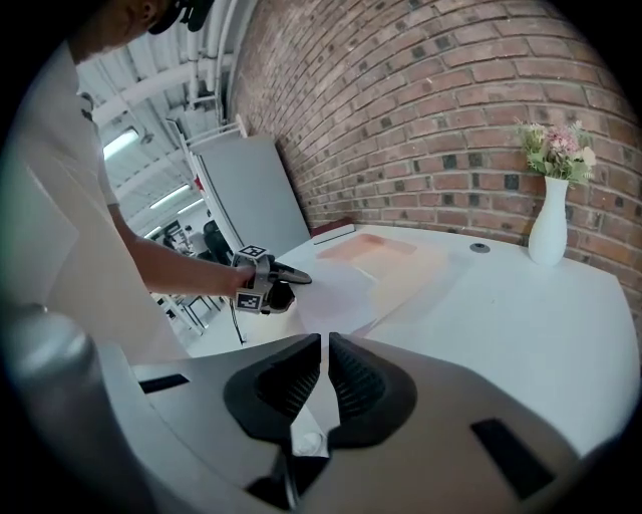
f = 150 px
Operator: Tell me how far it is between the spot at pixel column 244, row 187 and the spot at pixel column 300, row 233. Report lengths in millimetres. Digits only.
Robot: 556
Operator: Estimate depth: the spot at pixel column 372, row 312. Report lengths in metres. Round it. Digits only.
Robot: 0.30
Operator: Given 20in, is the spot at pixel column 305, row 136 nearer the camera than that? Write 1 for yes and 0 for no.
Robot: 0
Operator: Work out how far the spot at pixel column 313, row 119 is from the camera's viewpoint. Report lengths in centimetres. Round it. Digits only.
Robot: 66
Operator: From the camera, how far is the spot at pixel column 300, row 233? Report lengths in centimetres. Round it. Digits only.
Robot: 124
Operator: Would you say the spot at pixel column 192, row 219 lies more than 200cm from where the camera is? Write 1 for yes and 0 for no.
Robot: 1
